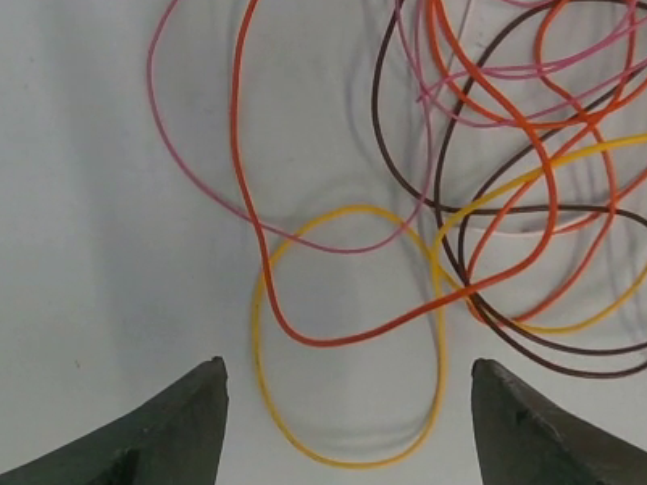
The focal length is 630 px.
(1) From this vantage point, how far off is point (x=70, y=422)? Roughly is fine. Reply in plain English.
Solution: The z-distance from the camera to point (x=70, y=422) is 21 centimetres.
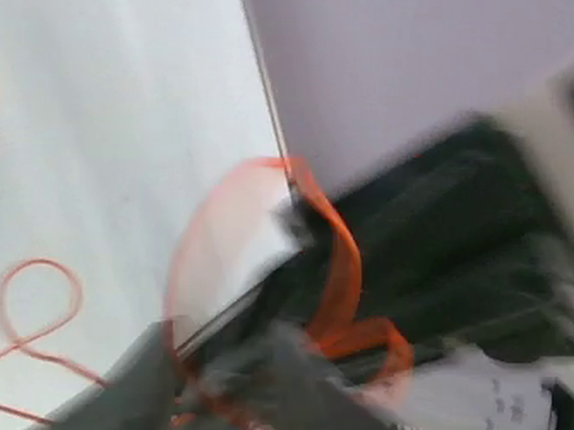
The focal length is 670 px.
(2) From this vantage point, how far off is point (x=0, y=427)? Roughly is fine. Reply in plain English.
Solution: The z-distance from the camera to point (x=0, y=427) is 51 centimetres.
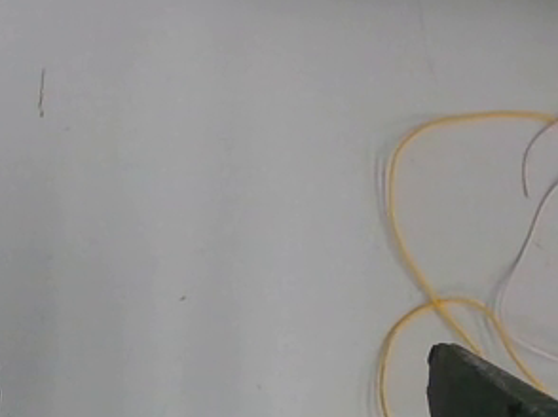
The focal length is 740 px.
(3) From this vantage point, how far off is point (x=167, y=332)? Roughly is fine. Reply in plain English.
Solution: The z-distance from the camera to point (x=167, y=332) is 35 centimetres.
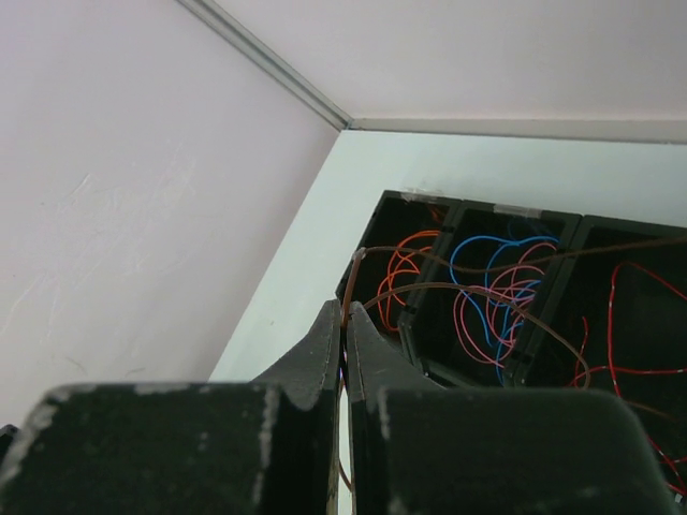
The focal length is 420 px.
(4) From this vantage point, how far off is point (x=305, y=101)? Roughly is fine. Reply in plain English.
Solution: The z-distance from the camera to point (x=305, y=101) is 79 centimetres.
